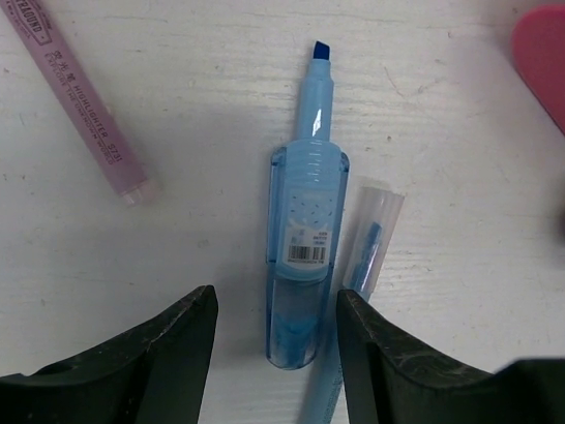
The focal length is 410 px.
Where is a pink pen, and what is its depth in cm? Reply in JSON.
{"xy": [40, 35], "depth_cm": 12.3}
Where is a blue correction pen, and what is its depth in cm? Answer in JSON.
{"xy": [309, 168], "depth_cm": 13.5}
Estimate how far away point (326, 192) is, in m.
0.14
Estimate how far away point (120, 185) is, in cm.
13.8
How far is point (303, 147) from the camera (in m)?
0.14
